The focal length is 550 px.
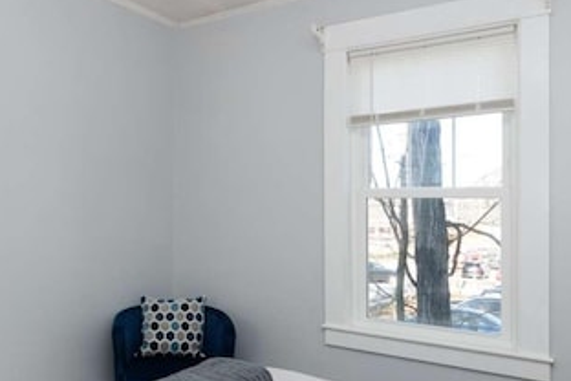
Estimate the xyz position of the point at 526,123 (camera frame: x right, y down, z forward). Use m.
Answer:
(1.09, -0.29, 2.73)

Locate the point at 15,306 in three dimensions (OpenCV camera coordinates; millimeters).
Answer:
(-1355, 580, 2603)

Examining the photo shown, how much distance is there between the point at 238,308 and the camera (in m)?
3.38

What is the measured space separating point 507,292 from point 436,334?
0.40 m

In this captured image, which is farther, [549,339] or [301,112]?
[301,112]

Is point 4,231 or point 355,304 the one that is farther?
point 355,304

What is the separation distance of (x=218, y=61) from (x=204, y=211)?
0.94 metres

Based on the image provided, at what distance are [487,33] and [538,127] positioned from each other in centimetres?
53

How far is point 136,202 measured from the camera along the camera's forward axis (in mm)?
3369

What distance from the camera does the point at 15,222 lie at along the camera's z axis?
2637 millimetres

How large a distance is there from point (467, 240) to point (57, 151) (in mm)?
2187

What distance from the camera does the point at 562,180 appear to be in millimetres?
2649

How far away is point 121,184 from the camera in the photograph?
3270 mm

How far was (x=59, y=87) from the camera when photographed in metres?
2.91

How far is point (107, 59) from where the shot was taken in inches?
127

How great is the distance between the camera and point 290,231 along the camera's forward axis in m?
3.27

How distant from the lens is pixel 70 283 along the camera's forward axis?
2.89 m

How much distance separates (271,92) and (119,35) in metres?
0.95

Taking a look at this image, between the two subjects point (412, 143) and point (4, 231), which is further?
point (412, 143)

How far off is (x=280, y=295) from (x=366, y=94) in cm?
123

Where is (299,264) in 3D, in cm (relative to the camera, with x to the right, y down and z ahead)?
(7, 44, 322)
